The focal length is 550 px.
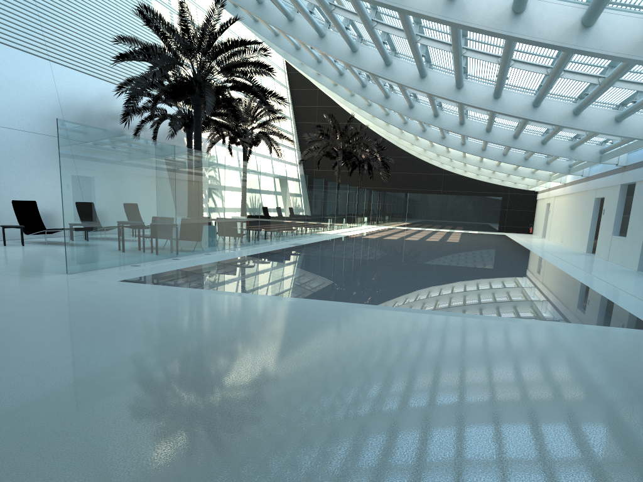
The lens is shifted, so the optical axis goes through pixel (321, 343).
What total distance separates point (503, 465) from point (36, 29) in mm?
21074

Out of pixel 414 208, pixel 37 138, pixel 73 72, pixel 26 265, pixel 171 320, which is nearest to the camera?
pixel 171 320

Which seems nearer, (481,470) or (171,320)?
(481,470)

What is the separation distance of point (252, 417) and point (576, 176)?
28057 mm

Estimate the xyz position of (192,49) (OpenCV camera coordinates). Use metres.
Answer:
(-3.35, -7.60, 14.20)

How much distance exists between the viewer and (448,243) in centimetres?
2566

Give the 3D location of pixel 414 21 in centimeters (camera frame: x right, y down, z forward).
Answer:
(185, -643, 1096)

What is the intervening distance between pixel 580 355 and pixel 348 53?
11.4 m

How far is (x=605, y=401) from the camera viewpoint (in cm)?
448

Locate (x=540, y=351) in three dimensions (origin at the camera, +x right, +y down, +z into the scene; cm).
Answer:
(241, 9, 604)

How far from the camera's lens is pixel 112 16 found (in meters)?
22.1

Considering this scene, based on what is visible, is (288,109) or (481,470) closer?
(481,470)

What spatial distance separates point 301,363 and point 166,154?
9.44 m

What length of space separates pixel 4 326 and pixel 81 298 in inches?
72.1

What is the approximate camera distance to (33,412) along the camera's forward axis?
12.1ft

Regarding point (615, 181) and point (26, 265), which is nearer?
point (26, 265)

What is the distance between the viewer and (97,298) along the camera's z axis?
7.79 meters

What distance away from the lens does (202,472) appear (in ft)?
9.80

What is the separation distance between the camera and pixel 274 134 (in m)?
27.8

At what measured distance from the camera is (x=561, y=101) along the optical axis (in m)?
13.2

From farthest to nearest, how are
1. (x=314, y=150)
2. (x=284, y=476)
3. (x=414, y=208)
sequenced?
1. (x=414, y=208)
2. (x=314, y=150)
3. (x=284, y=476)

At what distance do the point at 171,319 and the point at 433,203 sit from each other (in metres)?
39.0

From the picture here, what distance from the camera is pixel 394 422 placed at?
3.82 m
